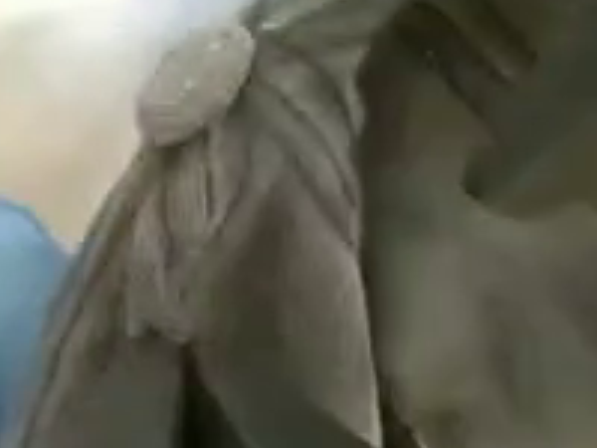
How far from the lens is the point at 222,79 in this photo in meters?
0.137

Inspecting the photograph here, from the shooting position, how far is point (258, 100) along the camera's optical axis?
138mm

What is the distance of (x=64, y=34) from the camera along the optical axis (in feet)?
6.654

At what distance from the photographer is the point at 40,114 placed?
1.848 meters

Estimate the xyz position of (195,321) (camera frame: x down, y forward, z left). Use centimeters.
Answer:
(1.4, 13.5, 1.5)

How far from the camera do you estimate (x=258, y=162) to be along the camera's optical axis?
13.8cm

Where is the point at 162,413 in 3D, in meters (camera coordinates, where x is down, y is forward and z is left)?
(0.016, 0.082, 0.012)

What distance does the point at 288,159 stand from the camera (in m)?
0.139

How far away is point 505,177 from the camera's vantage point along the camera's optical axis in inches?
4.43

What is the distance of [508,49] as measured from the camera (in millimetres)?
145

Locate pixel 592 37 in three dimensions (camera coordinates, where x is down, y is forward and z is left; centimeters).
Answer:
(-1.9, 10.5, -2.9)

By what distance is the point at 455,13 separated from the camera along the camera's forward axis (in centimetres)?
14.4
